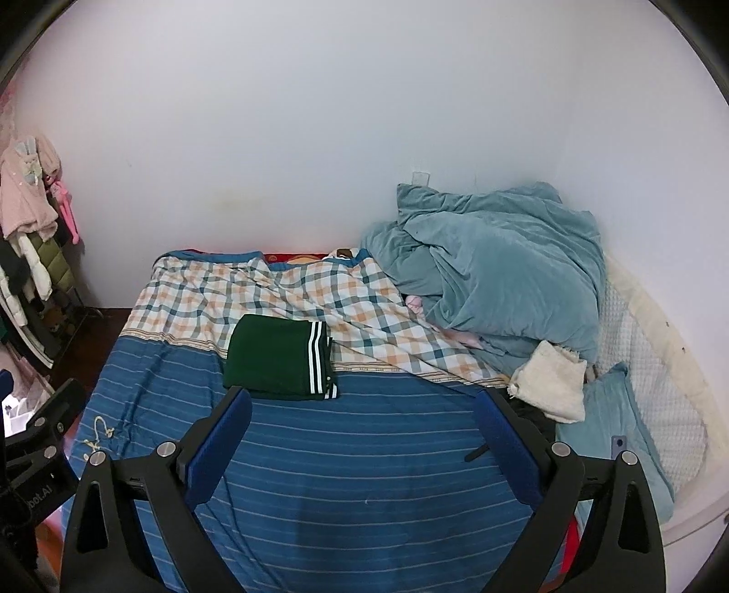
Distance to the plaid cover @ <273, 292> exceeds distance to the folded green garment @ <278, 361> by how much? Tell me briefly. Around 23.9 centimetres, I think.
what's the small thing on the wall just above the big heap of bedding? looks like a white wall outlet or switch
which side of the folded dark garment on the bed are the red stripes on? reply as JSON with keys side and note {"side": "right", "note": "the stripes are white, not red"}
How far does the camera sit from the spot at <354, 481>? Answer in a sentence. It's roughly 47.3 centimetres from the lens.
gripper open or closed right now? open, fingers wide apart
